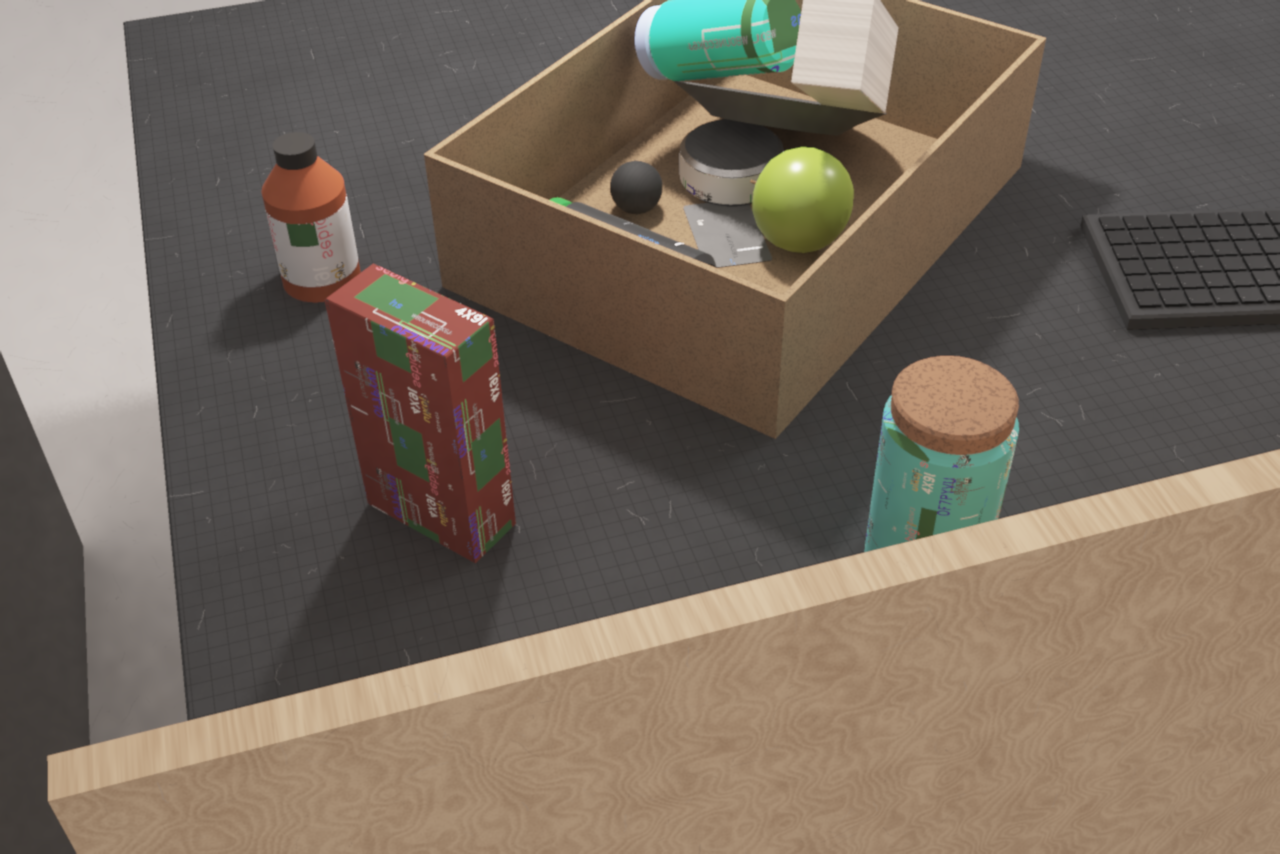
the box seen at [425, 409] depth (from camera) ... 0.831 metres.
the plate seen at [776, 110]–the box seen at [425, 409] distance ... 0.437 metres.
distance from camera to the jar seen at [717, 38] ... 1.096 metres.
the plate seen at [776, 110] range from camera ... 1.118 metres.
more distant of the can seen at [726, 160] / the spot at pixel [273, 847] ... The can seen at [726, 160].
the spot at pixel [665, 90] camera range ... 1.265 metres.
